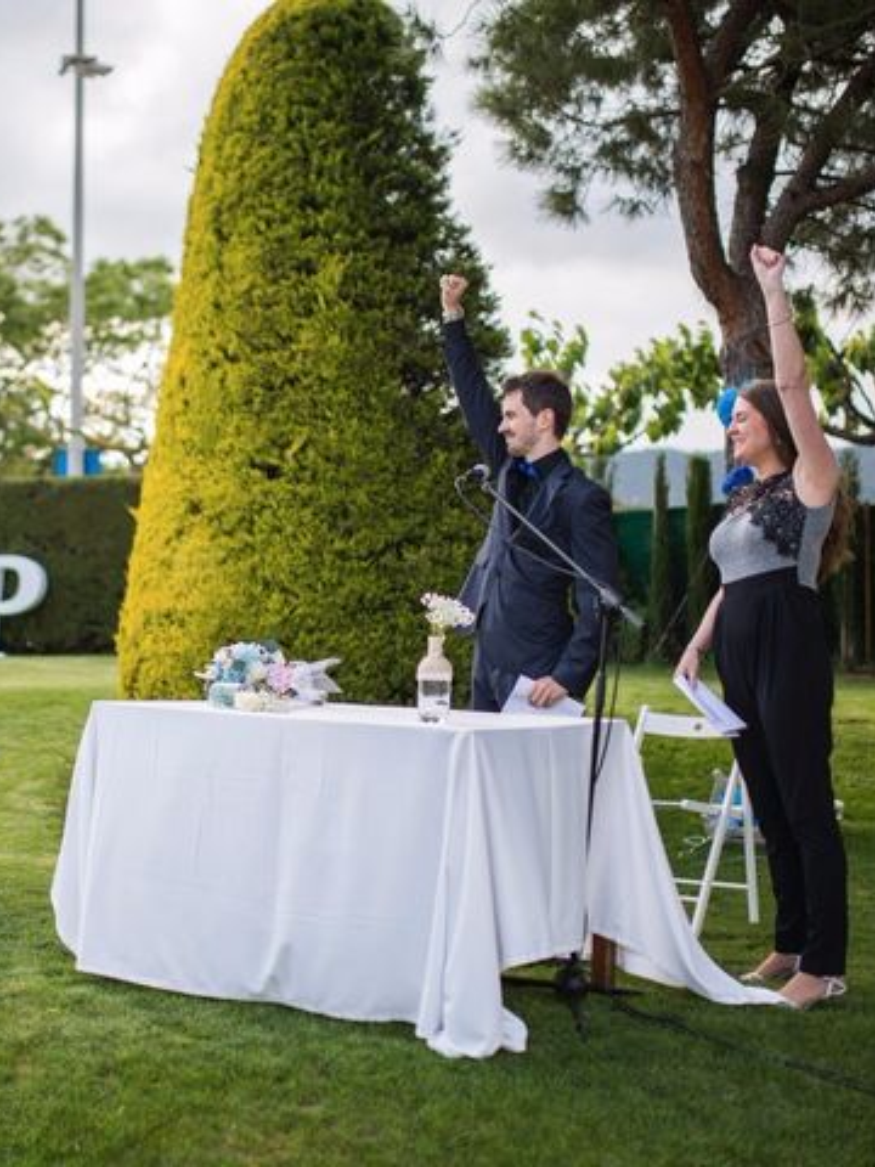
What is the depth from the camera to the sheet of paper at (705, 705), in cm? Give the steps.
Edge pixels: (679, 674), (736, 736)
Actual span parallel to the image plane ≈ 27.7 cm
Span in pixels = sqrt((736 - 679)^2 + (736 - 674)^2) = 84 px
Focal length ≈ 1670 px
Depth = focal length * actual span / span in pixels = 1670 * 27.7 / 84 = 550.7 cm
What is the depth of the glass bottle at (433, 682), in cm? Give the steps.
Edge pixels: (433, 633), (433, 721)
Actual span parallel to the image plane ≈ 26.9 cm
Span in pixels = 721 - 633 = 88 px
Depth = focal length * actual span / span in pixels = 1670 * 26.9 / 88 = 510.5 cm
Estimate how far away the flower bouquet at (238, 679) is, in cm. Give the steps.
Edge pixels: (197, 677), (284, 677)
Actual span parallel to the image plane ≈ 28.2 cm
Span in pixels = 284 - 197 = 87 px
Depth = focal length * actual span / span in pixels = 1670 * 28.2 / 87 = 541.3 cm
